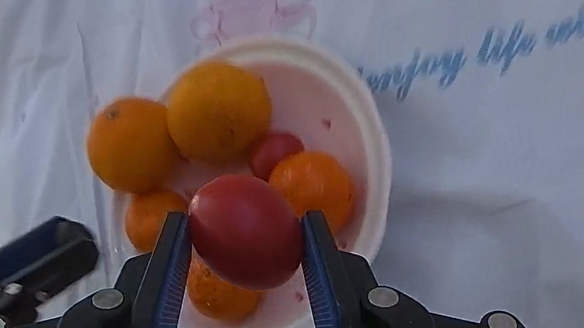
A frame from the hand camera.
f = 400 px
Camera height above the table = 19 centimetres
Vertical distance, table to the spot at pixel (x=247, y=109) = 2 centimetres
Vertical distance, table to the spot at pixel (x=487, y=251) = 0 centimetres
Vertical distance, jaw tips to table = 8 centimetres
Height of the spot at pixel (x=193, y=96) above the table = 4 centimetres
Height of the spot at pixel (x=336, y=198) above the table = 2 centimetres
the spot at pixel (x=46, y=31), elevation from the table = 4 centimetres
